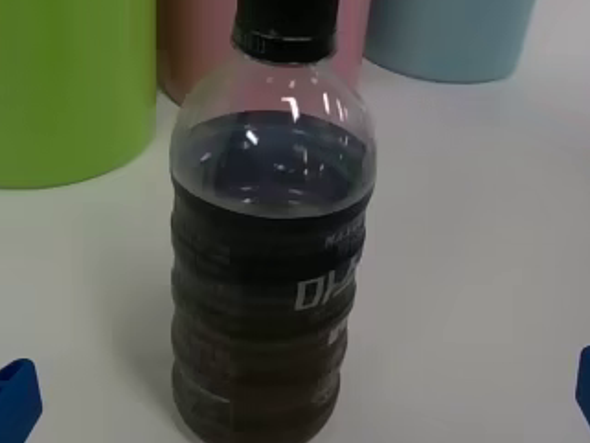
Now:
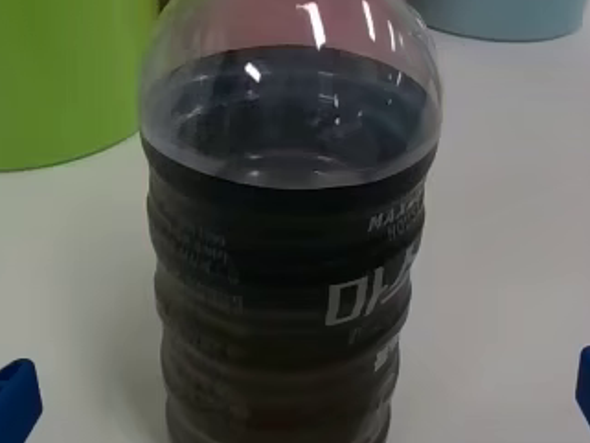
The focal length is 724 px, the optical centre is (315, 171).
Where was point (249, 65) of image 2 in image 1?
[249, 133]
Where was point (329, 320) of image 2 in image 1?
[297, 306]
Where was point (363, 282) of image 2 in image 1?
[320, 280]
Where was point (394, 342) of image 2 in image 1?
[343, 324]
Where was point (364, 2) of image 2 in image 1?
[324, 94]
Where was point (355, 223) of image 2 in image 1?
[316, 240]
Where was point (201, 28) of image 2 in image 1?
[218, 110]
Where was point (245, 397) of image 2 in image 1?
[236, 360]
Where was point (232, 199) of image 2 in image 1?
[236, 223]
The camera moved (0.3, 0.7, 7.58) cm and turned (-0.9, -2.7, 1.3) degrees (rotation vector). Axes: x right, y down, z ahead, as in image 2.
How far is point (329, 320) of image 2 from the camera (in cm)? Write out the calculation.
Match in image 1: (297, 306)
Lens distortion: small
Corrected for the turn = (297, 306) rotated by (0.9, 2.7, -1.3) degrees = (334, 294)
Parallax in y = 294 - 320 = -26 px
Pixels from centre = 294 - 171 = 123 px
Depth = (focal length * move down - pixels from centre * move ahead) / parallax = (724 * 0.7 - 123 * 7.58) / (-26) = (506.8 - 932.34) / (-26) = -425.54 / (-26) = 16.4 cm
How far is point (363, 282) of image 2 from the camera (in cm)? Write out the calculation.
Match in image 1: (320, 280)
Lens distortion: small
Corrected for the turn = (320, 280) rotated by (0.9, 2.7, -1.3) degrees = (356, 268)
Parallax in y = 268 - 282 = -14 px
Pixels from centre = 268 - 171 = 97 px
Depth = (focal length * move down - pixels from centre * move ahead) / parallax = (724 * 0.7 - 97 * 7.58) / (-14) = (506.8 - 735.26) / (-14) = -228.46 / (-14) = 16.3 cm
